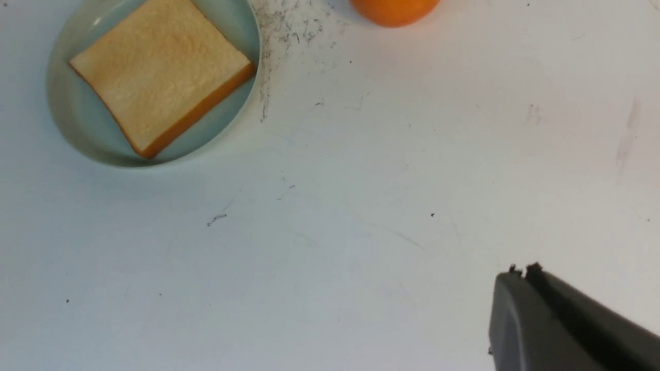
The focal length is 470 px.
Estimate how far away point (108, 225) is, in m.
0.383
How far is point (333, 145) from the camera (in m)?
0.372
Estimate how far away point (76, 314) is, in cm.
36.6
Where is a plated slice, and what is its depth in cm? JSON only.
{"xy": [161, 67], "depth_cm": 37.6}
